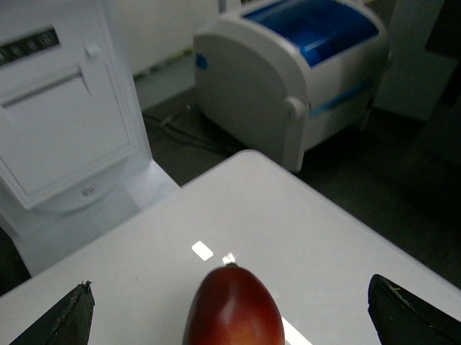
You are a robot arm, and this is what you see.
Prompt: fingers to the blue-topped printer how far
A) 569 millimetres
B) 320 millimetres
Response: B)

